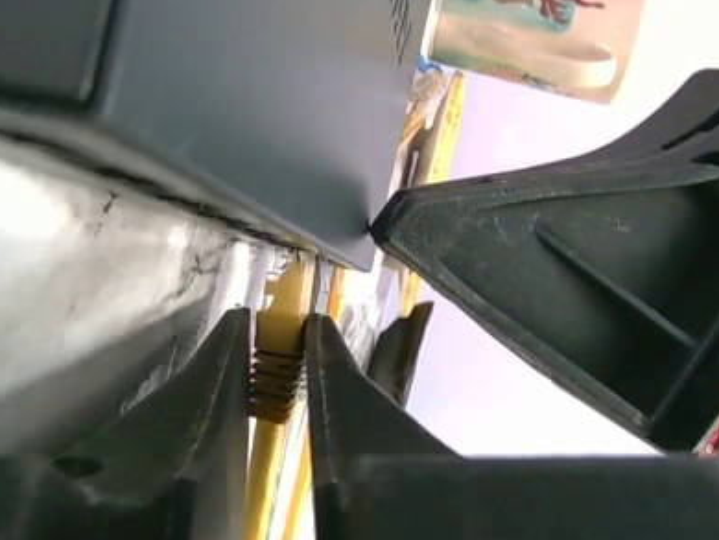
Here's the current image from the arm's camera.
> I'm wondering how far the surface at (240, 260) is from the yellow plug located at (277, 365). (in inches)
1.3in
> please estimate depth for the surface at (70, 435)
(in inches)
3.9in
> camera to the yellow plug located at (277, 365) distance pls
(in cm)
14.0cm
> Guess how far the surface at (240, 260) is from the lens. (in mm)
164mm
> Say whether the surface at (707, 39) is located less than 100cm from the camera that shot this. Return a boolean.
True
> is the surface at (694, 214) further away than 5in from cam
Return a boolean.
True
